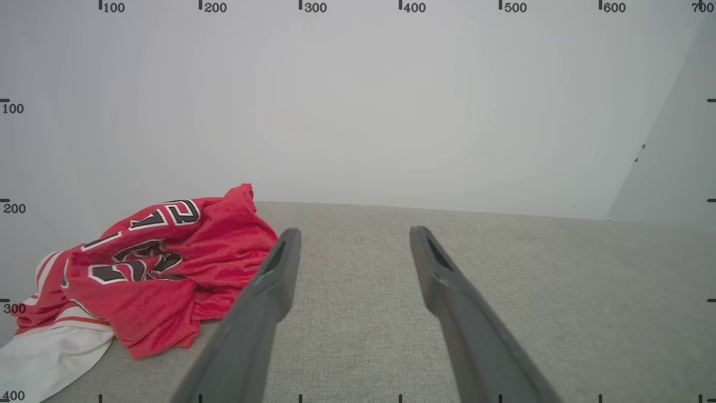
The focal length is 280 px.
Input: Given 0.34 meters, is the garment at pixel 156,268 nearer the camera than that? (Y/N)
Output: Y
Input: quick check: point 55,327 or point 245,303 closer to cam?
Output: Going with point 245,303.
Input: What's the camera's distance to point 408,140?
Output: Close to 0.594 meters.
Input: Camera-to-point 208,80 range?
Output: It's 0.523 meters away.
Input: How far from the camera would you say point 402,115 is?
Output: Maybe 0.570 meters.
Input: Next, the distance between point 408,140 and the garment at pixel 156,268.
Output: Best guess: 0.489 meters.
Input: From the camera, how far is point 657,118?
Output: Somewhere near 0.612 meters.
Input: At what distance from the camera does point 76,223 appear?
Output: Somewhere near 0.620 meters.
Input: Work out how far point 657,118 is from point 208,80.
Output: They're about 0.998 meters apart.
